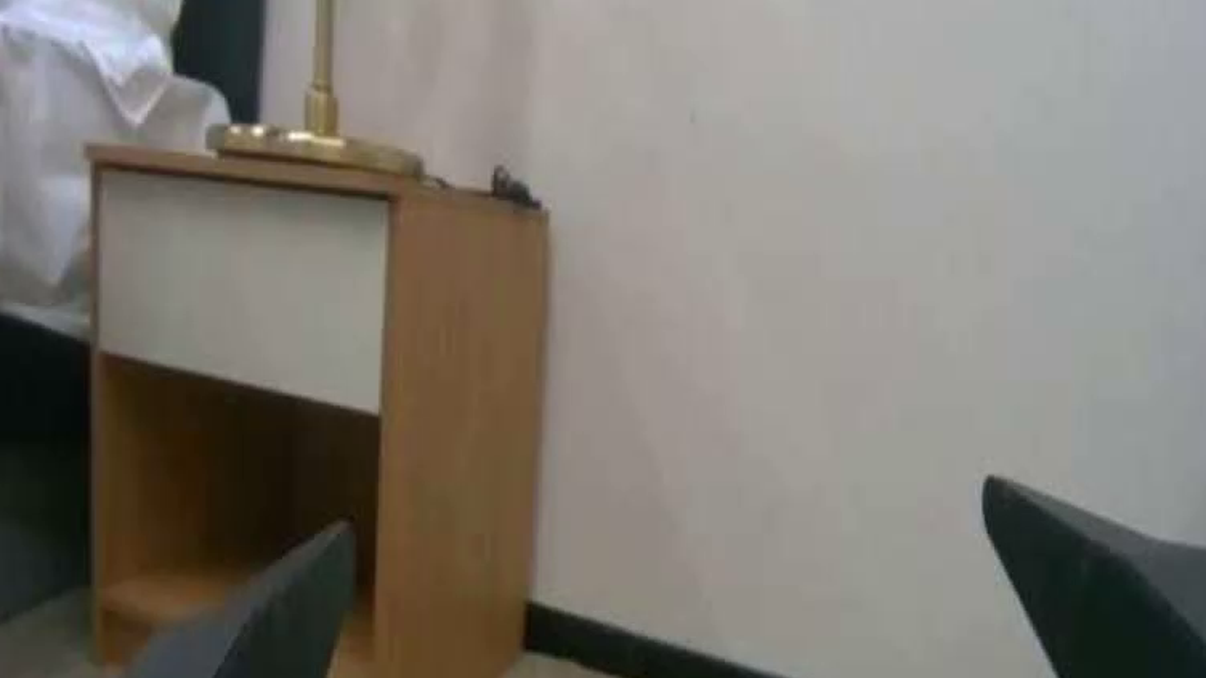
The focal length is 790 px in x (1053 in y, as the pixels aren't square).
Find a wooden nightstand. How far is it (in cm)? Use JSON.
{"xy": [318, 337], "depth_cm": 73.4}
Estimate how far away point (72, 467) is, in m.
0.990
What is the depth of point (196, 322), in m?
0.785
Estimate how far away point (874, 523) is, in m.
0.897
